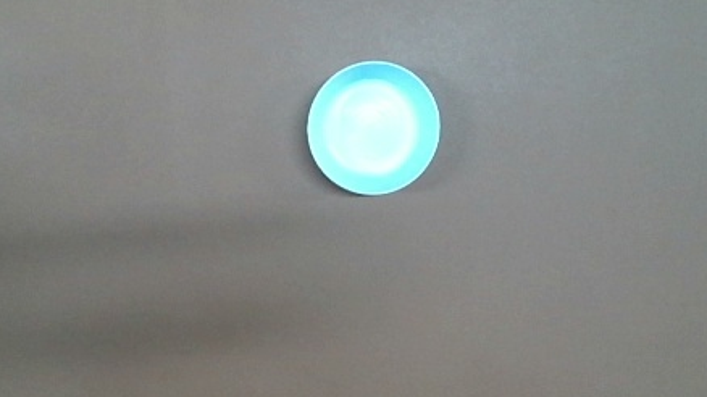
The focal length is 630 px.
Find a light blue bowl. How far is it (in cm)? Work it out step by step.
Location: (373, 120)
Opposite edges: (374, 62), (374, 194)
Span in the image = 194 - 62 = 132 px
Real span ≈ 12.4 cm
Depth = focal length × real span / span in the image = 630 × 12.4 / 132 = 59.2 cm
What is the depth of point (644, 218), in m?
0.61
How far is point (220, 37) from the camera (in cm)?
59.5
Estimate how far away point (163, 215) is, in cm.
63.3
